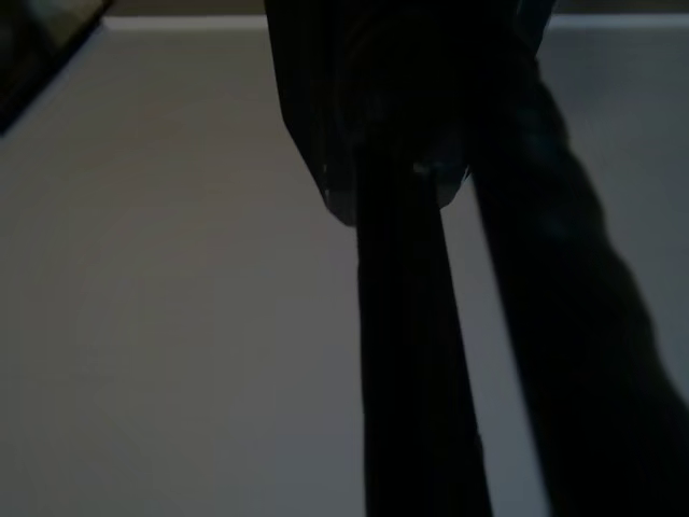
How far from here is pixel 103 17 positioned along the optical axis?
26.23 inches

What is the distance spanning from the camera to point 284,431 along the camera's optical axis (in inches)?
13.27

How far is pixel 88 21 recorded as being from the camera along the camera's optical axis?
2.186ft

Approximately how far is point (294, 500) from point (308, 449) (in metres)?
0.036

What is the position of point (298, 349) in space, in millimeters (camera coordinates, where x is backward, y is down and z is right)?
(-369, 72, -41)

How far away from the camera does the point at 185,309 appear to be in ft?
1.299

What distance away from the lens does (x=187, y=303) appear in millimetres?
399

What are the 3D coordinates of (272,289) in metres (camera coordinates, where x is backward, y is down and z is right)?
(-0.400, 0.022, -0.069)

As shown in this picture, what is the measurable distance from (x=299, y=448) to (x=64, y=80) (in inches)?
23.93

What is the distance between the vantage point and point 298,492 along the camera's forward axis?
1.031 ft

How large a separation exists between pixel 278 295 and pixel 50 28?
0.757m

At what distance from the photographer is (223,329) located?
38.4 centimetres

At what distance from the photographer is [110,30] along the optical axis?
2.161 ft
